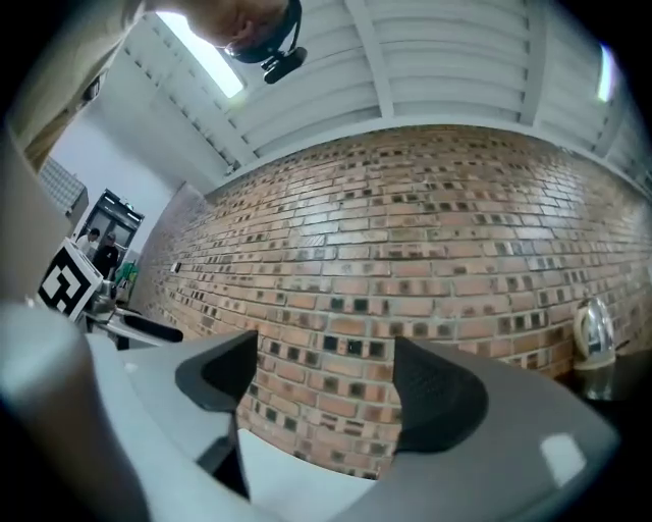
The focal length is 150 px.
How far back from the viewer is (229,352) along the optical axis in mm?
54

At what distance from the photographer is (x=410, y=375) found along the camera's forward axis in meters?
0.06

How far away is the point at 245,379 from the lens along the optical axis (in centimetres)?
6.1

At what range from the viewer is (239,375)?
58 millimetres
